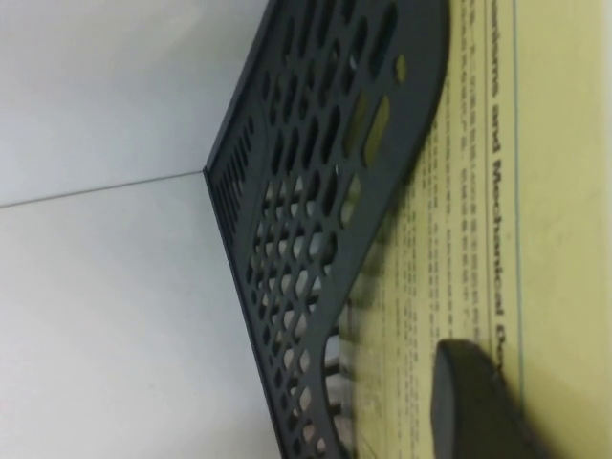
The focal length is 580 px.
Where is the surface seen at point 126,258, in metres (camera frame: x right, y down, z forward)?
(-0.117, 0.011, 0.388)

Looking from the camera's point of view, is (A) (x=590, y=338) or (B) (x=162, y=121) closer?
(A) (x=590, y=338)

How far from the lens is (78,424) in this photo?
0.344 meters

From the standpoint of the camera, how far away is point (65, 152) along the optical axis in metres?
0.361

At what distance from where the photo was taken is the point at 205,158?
424 millimetres

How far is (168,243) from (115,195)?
0.159 feet

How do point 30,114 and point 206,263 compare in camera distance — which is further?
point 206,263

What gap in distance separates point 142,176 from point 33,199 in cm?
7.2

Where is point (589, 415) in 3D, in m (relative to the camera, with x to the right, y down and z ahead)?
(0.039, 0.024, 0.080)

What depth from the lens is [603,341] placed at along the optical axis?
0.077 m

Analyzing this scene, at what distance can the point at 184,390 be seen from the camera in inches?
14.69

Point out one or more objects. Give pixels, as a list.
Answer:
- yellow cover (535, 172)

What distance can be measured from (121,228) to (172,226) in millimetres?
34

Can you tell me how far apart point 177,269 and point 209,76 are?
0.134 metres

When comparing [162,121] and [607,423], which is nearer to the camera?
[607,423]

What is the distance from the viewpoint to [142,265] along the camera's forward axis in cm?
39.0

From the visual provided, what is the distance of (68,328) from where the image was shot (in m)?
0.359

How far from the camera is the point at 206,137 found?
0.402 meters
